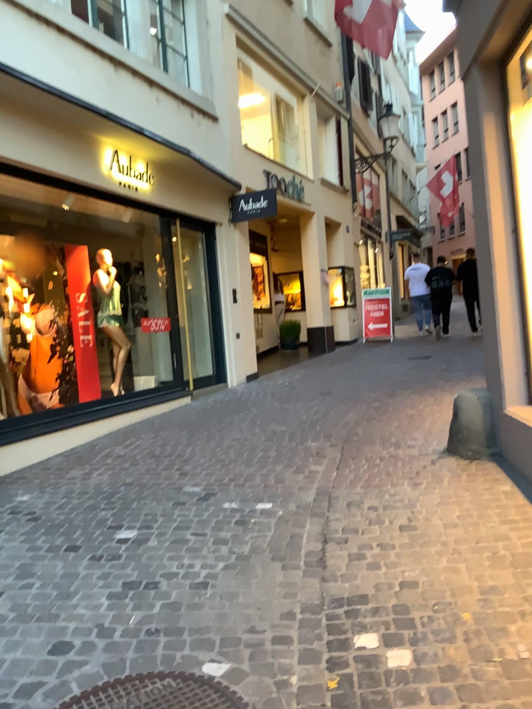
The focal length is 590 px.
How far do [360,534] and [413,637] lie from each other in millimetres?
962

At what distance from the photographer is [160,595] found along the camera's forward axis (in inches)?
102

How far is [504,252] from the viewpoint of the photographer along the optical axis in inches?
148

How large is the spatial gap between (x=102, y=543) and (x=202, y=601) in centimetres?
88

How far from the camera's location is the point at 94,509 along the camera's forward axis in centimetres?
372

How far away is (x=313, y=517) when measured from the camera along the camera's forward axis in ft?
11.2

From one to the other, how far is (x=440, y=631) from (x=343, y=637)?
357mm

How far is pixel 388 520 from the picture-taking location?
3268 millimetres

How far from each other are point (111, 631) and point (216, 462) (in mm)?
2358

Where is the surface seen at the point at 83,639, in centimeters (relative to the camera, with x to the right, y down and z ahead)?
(-70, 113, 228)

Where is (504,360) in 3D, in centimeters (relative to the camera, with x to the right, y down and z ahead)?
(155, 9, 384)

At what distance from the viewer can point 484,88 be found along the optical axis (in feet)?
12.3

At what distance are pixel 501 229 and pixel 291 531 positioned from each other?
7.53 ft

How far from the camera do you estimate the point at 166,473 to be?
4.45 m

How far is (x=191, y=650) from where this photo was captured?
220cm

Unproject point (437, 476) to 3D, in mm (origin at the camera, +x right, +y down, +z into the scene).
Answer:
(1137, 853, 3885)

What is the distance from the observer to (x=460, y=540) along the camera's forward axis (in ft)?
9.58
